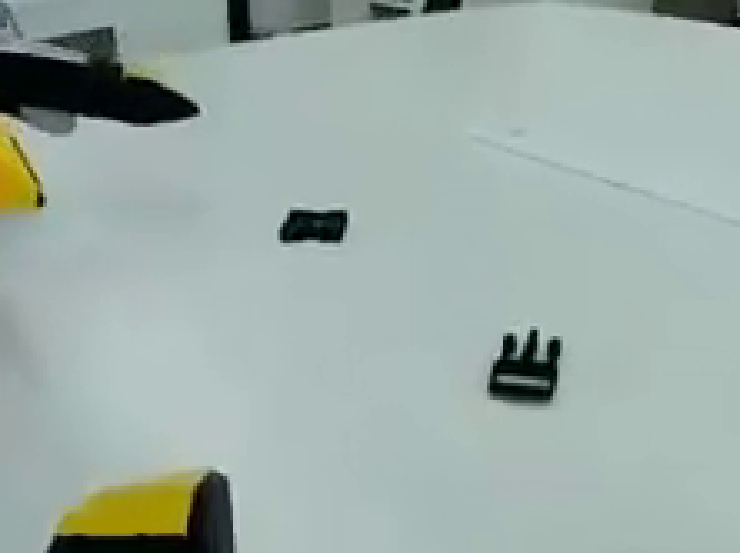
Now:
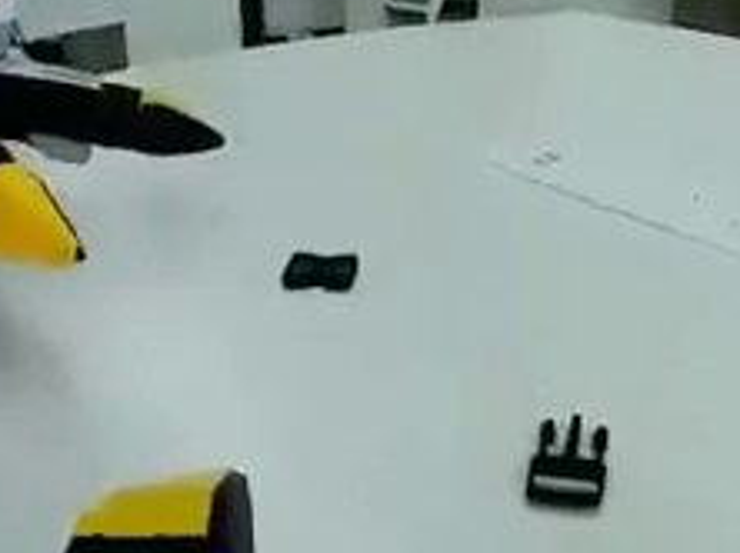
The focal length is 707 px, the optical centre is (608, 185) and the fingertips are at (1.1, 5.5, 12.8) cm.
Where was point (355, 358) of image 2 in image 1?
[342, 309]
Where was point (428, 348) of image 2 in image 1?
[407, 289]
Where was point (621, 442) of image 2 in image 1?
[574, 353]
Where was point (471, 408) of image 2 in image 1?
[450, 350]
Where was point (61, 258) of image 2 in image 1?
[25, 202]
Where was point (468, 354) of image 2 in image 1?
[443, 292]
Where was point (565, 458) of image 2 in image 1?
[522, 361]
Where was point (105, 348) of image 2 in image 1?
[97, 325]
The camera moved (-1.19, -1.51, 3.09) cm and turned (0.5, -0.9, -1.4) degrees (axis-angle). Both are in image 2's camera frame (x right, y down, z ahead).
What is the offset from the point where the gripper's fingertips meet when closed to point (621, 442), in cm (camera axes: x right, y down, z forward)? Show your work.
Same point in image 1: (574, 353)
Lens distortion: too large to triangulate
Estimated depth: about 19.2 cm
Right of the camera: about 0.4 cm
Down from the camera: about 7.3 cm
From the fingertips = (right, down, depth) - fingertips = (0.4, 7.3, 19.2) - (1.1, 5.5, 12.8) = (-0.7, 1.8, 6.4) cm
Is that point where the fingertips would close? no
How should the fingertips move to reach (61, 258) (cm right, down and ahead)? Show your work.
Same point in image 1: (25, 202)
Lens distortion: too large to triangulate
Estimated depth: about 17.3 cm
Right of the camera: about -17.3 cm
Down from the camera: about 2.3 cm
From the fingertips = (right, down, depth) - fingertips = (-17.3, 2.3, 17.3) - (1.1, 5.5, 12.8) = (-18.4, -3.2, 4.5) cm
Is that point where the fingertips would close? no
